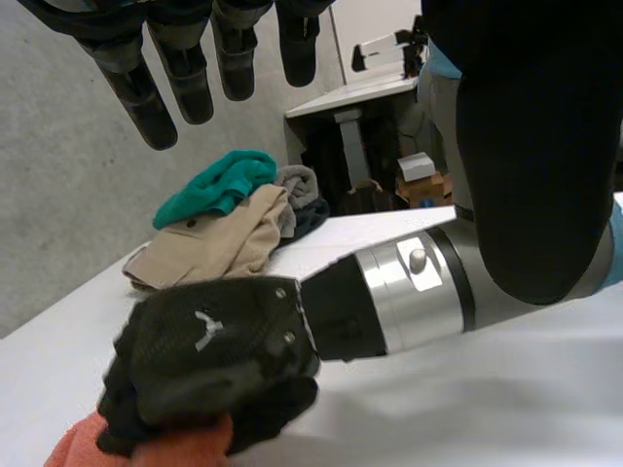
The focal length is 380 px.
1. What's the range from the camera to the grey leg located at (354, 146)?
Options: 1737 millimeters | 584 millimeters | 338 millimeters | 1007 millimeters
1737 millimeters
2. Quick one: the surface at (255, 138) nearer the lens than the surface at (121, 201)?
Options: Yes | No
No
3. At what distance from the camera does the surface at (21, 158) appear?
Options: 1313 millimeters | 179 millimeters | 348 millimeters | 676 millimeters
676 millimeters
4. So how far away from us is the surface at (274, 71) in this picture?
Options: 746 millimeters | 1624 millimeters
1624 millimeters
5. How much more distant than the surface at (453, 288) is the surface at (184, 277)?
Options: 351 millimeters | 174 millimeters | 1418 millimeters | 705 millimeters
351 millimeters
